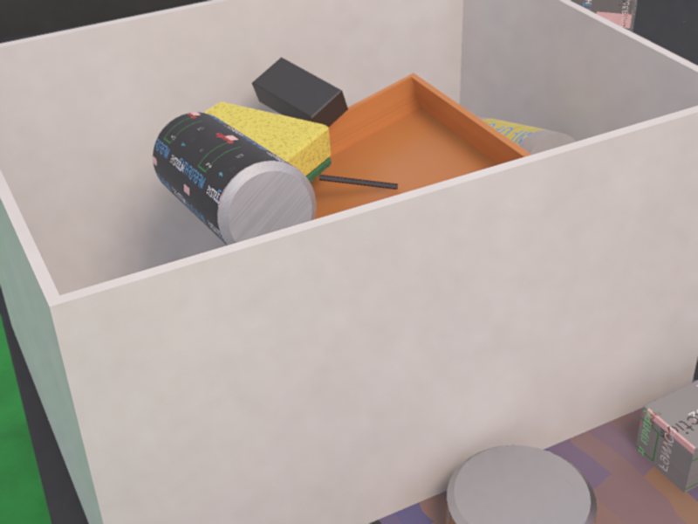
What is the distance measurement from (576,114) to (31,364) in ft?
1.356

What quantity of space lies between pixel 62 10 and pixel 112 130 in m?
0.595

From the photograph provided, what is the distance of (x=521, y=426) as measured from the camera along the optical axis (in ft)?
2.090

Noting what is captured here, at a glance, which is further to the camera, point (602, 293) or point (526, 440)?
point (526, 440)

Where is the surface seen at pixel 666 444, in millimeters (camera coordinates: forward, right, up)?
(627, 194, -111)

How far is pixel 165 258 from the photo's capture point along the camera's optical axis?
0.809 m

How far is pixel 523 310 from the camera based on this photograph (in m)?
0.581

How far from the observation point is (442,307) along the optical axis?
1.802ft

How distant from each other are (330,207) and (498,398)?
6.50 inches

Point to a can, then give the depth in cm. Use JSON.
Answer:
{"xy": [230, 179], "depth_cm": 50.6}

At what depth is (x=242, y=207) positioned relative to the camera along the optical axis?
0.508m

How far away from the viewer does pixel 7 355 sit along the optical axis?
170.1 cm

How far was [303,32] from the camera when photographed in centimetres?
76.4

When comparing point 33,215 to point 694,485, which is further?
point 33,215

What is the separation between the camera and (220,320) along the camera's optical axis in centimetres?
48.3

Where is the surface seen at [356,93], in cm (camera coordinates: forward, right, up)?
(81.4, 0.6, 13.4)

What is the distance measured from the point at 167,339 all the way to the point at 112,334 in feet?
0.087

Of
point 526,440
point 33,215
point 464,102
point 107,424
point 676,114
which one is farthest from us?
point 464,102
